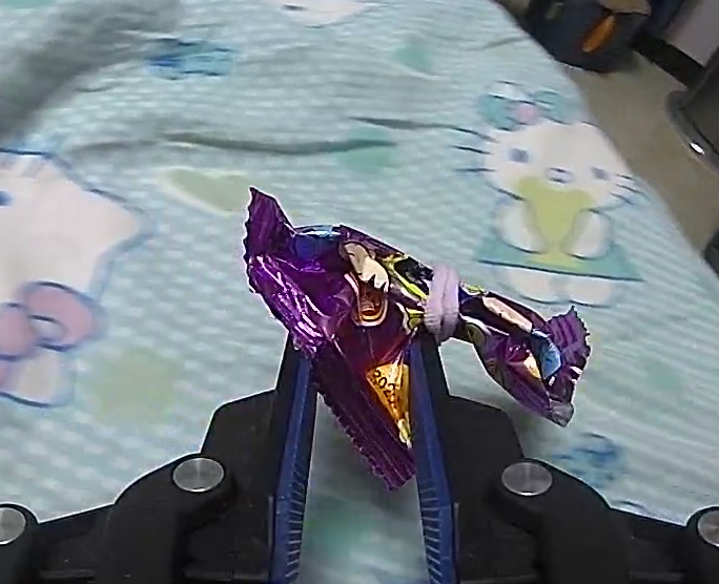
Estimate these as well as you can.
**Checking: how far is point (x=436, y=61) from my camera right now, in m? Roughly is fine.**
0.27

**From where this photo was taken, how far away is the point near (x=589, y=8), in m? Roughly is fine.**
1.53

**What is the direct line distance between the point near (x=589, y=8) and the crumpled purple foil wrapper near (x=368, y=313), in m? Roughly is fine.**
1.72

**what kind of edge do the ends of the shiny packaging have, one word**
serrated

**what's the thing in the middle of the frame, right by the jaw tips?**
crumpled purple foil wrapper

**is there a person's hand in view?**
no

